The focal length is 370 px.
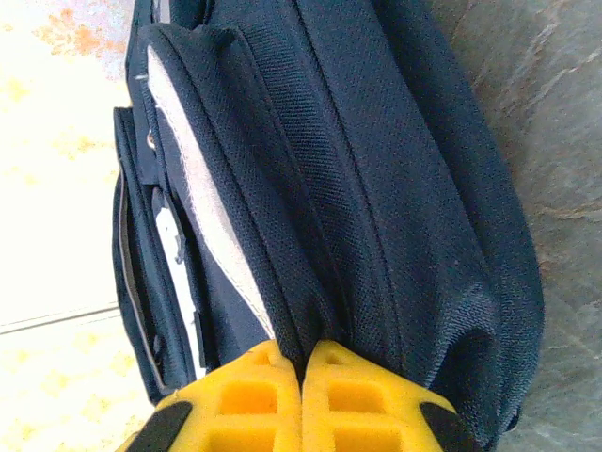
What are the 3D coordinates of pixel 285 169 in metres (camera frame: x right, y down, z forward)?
(-0.005, -0.015, 0.099)

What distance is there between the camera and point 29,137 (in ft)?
1.417

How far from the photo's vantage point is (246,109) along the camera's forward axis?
102 mm

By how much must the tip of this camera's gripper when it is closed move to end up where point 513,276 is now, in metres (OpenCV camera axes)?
(0.053, -0.021, 0.001)

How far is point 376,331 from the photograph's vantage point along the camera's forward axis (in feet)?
0.280

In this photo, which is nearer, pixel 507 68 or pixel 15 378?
pixel 507 68

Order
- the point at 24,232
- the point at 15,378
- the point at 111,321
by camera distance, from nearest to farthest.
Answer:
the point at 24,232 < the point at 15,378 < the point at 111,321

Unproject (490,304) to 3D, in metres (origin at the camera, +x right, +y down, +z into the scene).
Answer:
(0.045, 0.020, 0.088)

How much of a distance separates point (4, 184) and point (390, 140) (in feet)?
1.828

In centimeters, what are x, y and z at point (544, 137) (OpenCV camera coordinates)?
(8.0, -2.9, 12.2)

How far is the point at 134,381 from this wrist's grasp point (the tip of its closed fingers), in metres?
0.850

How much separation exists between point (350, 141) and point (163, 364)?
29.1cm

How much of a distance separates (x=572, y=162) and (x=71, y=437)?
89.3 centimetres

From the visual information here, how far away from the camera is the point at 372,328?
0.086 metres

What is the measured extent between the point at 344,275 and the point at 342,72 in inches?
2.03

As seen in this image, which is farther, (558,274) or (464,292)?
(558,274)

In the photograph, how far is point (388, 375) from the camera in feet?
0.239

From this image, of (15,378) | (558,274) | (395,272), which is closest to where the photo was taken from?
(395,272)

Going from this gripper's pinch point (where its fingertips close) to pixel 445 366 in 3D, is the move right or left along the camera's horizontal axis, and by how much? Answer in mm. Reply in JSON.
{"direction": "right", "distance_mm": 35}

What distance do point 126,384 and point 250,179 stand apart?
34.05 inches

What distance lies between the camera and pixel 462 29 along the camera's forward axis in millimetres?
140

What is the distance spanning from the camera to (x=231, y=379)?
0.235 ft

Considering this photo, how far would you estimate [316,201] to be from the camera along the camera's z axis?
9.7cm

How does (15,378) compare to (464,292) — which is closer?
(464,292)

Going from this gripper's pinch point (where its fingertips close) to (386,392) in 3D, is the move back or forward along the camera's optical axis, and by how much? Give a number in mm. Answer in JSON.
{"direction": "back", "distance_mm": 25}

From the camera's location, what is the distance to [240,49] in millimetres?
108

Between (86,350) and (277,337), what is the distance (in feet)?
2.893
